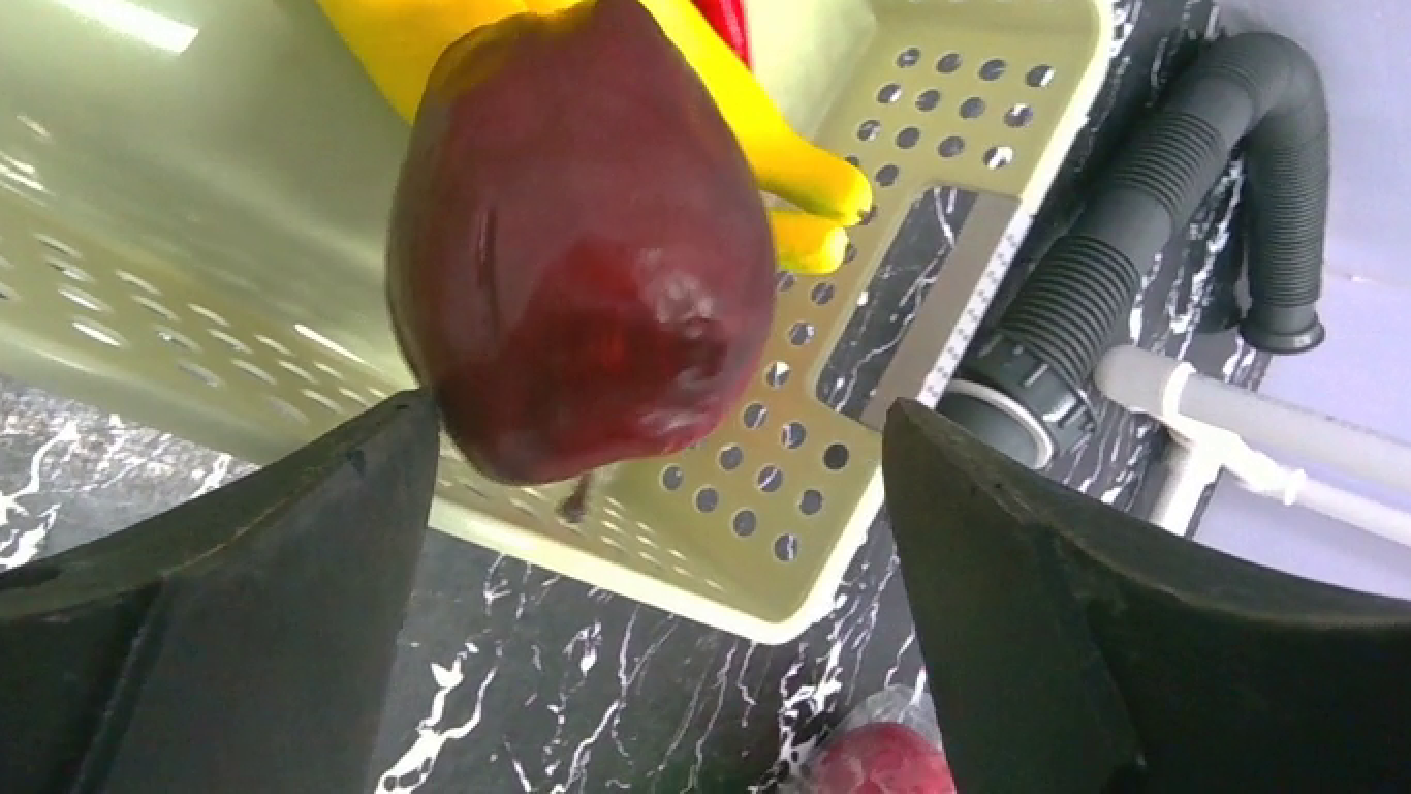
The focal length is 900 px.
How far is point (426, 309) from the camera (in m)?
0.14
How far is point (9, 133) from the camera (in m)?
0.17
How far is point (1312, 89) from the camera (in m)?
0.52
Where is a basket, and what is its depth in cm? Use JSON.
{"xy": [104, 133], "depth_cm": 17.7}
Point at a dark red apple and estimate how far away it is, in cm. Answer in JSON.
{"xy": [579, 245], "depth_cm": 12.6}
